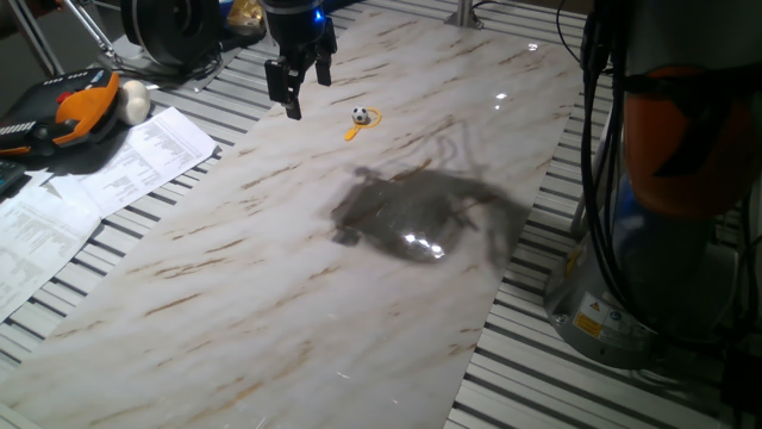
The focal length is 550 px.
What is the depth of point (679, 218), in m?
0.523
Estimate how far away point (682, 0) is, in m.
0.453
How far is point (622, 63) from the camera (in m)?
0.517
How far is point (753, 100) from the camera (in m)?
0.465
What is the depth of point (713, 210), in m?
0.505
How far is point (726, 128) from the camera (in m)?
0.470
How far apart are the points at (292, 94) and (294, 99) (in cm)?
0.9
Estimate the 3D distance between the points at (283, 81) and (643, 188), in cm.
46.5
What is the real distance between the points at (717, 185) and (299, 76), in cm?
52.4
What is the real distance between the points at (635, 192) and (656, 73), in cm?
11.7
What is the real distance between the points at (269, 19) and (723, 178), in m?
0.555
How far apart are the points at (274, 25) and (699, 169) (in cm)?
52.6
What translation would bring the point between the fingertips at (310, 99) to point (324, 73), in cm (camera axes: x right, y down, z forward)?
2.1, -4.2, 0.8
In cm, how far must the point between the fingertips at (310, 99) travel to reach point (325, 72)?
5.0
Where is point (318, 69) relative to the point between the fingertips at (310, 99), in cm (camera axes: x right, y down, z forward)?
1.2, -4.8, 0.9
